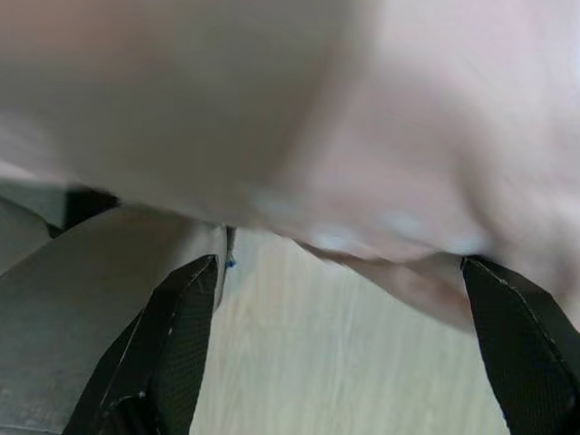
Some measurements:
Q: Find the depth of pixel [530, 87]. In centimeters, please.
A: 7.0
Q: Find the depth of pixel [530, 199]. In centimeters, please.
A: 8.5
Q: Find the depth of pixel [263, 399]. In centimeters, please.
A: 64.2
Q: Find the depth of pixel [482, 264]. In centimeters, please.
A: 9.4
